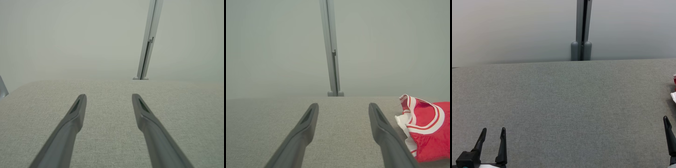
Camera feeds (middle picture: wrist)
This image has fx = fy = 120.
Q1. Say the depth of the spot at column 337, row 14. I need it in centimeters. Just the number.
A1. 67.9

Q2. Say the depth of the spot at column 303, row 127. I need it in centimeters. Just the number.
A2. 7.8

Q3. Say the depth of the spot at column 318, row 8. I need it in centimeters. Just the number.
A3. 68.6

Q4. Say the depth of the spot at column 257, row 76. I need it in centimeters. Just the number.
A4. 89.0

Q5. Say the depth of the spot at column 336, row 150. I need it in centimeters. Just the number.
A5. 26.0

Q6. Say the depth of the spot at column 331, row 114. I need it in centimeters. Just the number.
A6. 38.6

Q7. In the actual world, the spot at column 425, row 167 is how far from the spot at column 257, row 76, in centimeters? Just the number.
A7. 102.6

